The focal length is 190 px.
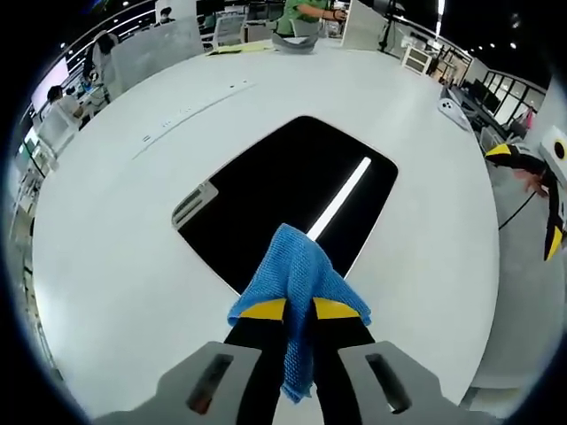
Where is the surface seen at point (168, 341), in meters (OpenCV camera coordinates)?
(-0.110, 0.110, 0.109)

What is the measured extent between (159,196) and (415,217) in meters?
0.30

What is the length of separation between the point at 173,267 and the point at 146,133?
25.7cm

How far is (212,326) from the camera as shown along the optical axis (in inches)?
4.84

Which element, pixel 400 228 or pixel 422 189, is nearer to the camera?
pixel 400 228

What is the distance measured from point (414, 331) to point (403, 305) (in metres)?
0.04

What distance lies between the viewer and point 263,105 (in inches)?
10.48

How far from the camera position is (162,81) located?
1.246 ft

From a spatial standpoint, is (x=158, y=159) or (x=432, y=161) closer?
(x=158, y=159)

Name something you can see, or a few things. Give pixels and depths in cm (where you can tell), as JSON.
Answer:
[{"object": "dark rectangular mirror", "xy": [283, 196]}, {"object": "white table", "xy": [116, 266]}, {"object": "blue cleaning cloth", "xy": [297, 275], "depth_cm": 11.7}]

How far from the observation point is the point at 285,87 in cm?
31.3

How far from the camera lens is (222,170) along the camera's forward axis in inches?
7.47

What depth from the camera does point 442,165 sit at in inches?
9.78

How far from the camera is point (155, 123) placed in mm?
240

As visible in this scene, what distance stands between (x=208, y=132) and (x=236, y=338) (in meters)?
0.25

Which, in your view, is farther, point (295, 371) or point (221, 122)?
point (221, 122)

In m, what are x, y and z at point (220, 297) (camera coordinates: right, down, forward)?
(-0.060, 0.067, 0.136)

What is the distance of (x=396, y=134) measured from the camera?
0.878 feet
